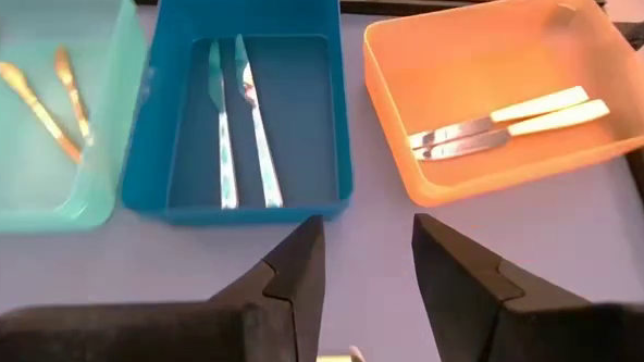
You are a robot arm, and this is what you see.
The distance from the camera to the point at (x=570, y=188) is 0.350 m.
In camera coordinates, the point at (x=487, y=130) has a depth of 0.369 m.
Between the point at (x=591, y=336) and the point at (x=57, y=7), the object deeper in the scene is the point at (x=57, y=7).
